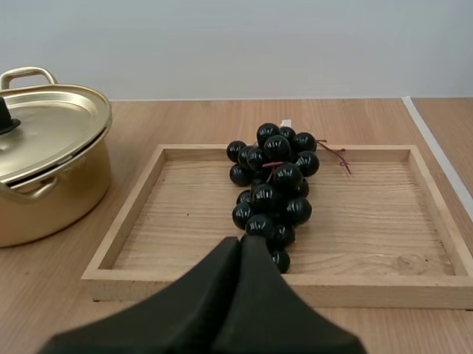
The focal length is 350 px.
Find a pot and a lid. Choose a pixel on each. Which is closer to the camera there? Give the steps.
Pot: pixel (53, 176), depth ~ 25.3 cm
Lid: pixel (62, 118), depth ~ 30.7 cm
Depths: 25.3 < 30.7
Closer to the camera: pot
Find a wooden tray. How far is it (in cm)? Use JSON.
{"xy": [381, 244], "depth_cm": 26.4}
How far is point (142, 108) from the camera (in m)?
0.47
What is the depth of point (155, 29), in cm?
43.1
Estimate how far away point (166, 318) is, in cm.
6.0
